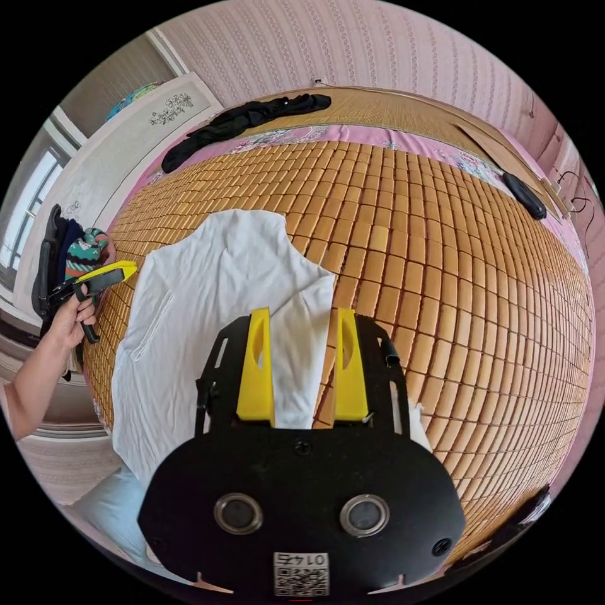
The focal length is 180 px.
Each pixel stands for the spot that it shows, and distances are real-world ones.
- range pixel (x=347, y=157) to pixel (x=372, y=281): 249 mm
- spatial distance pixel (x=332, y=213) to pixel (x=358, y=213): 34 mm
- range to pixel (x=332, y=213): 210 mm
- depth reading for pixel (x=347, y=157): 241 mm
